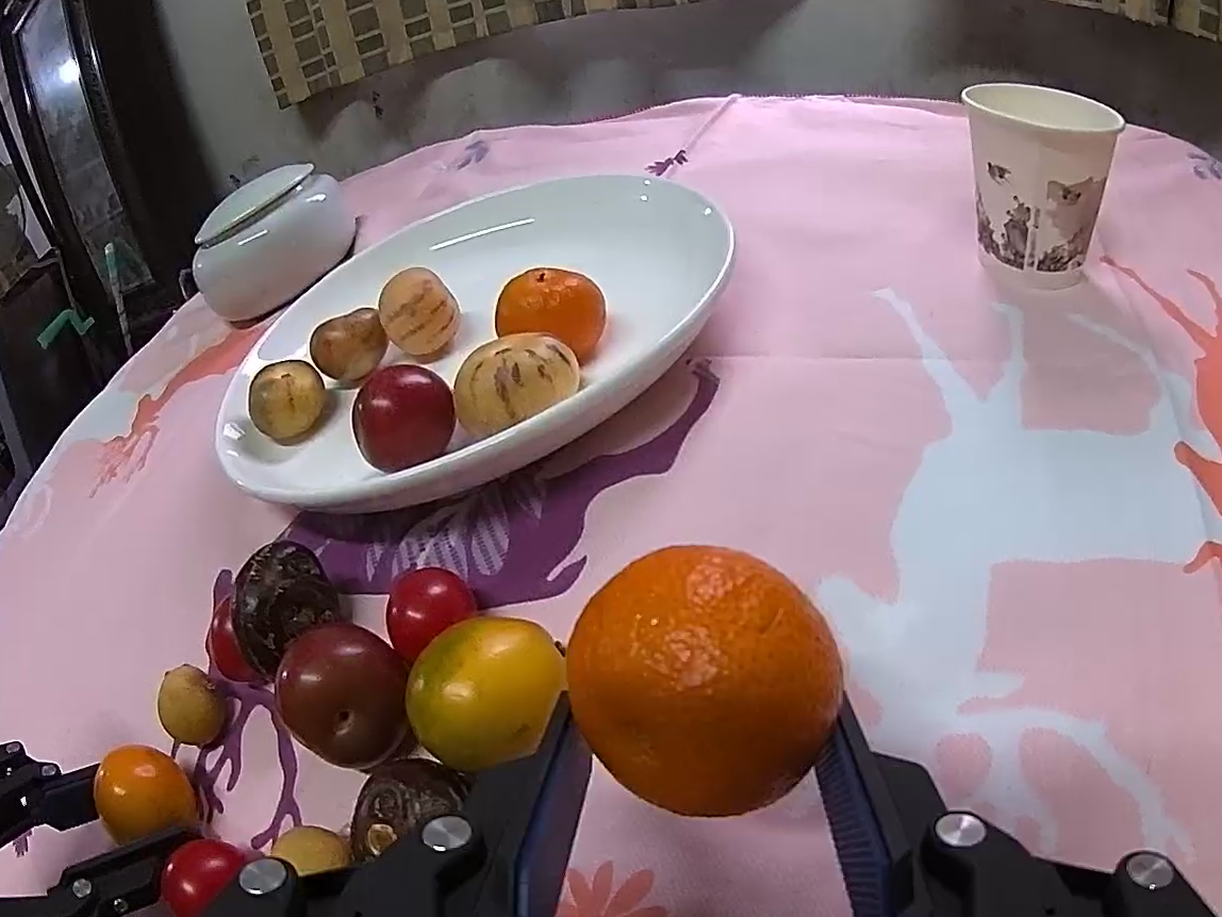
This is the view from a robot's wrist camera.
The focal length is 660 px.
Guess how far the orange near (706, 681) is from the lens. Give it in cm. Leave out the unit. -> 9.2
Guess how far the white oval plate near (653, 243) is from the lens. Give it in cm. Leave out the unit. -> 29.6
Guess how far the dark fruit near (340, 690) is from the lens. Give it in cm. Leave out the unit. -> 14.5
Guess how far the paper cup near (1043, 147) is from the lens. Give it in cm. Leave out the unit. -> 19.6
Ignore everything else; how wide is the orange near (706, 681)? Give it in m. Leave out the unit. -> 0.044
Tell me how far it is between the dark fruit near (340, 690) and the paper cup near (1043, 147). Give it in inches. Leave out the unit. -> 11.8
